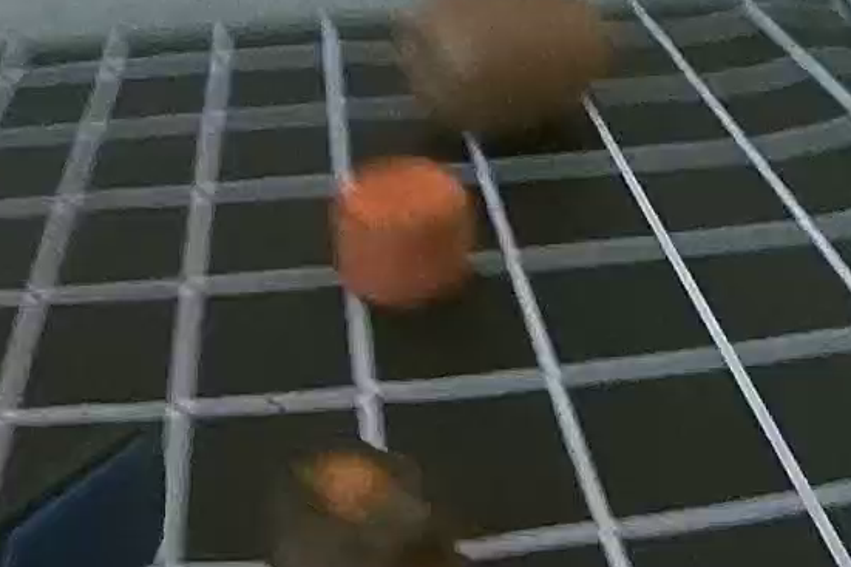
Of the orange chunk at (402, 229) and the kiwi at (507, 53), the smaller one in real life is the orange chunk.
Carrying the black checked cloth at (691, 329) to the orange chunk at (402, 229) means a horizontal move to the left in the frame.
Moving the kiwi at (507, 53) over to the black checked cloth at (691, 329) requires a horizontal shift in the frame to the right.
Sliding the kiwi at (507, 53) over to the orange chunk at (402, 229) would move it in the image in this vertical direction: down.
Toward the black checked cloth at (691, 329), the kiwi at (507, 53) must move in the image in this vertical direction: down.
